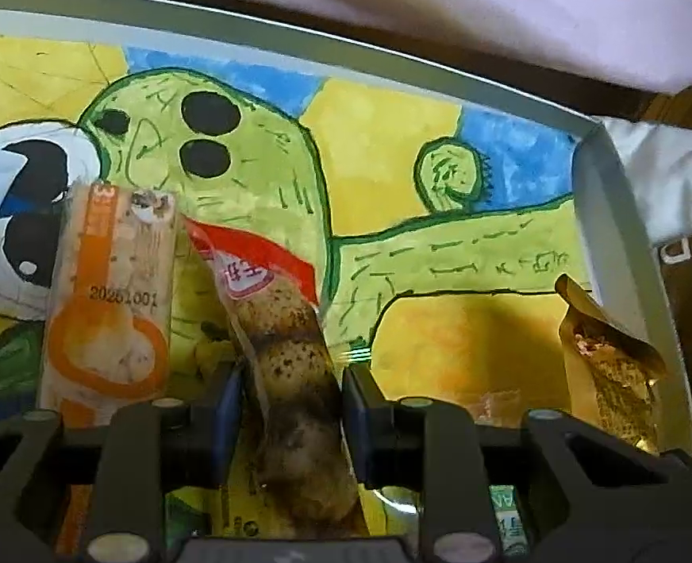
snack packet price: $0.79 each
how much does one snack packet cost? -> one snack packet costs $0.79.
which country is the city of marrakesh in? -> morocco
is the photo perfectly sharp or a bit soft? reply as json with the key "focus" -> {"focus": "a bit soft"}
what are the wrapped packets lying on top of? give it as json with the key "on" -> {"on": "a colourful painting"}
Which sits further from the lens, the point at (594, 99) or the green-monster painting seen at (459, 251)? -> the point at (594, 99)
Looking at this photo, is the point at (154, 214) or the point at (663, 333) farther from where the picture was taken? -> the point at (663, 333)
Not the pixel distance, the real one: how far is the point at (594, 99) from the green-monster painting seen at (459, 251) (metres)? -> 0.144 m
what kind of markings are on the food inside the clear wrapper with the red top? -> dark brown spots and patches
